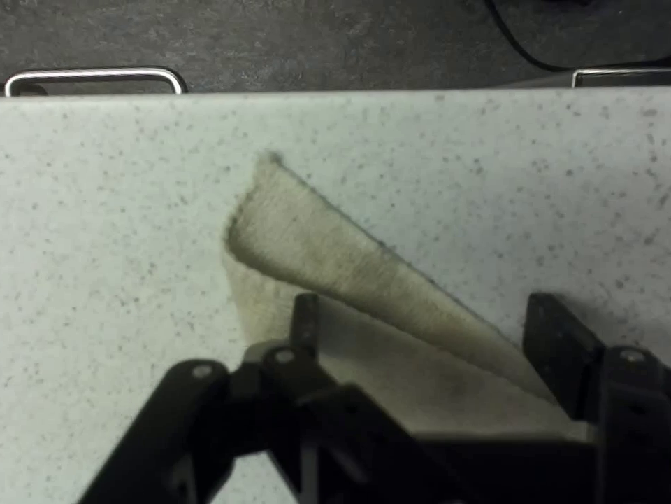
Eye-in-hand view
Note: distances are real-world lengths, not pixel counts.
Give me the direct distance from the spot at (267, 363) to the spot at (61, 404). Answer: 5.3 inches or so.
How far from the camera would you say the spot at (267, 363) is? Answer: The spot at (267, 363) sits about 4.7 inches away.
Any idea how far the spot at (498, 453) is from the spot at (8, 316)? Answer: roughly 7.5 inches
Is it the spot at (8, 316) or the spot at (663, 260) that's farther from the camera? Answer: The spot at (8, 316).
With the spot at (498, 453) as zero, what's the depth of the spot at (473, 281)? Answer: 3.0 inches farther.
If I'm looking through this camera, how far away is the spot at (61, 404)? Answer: It's 8.1 inches away.
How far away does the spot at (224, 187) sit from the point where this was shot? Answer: About 6.8 inches.
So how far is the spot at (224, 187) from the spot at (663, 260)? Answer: Just about 5.5 inches.
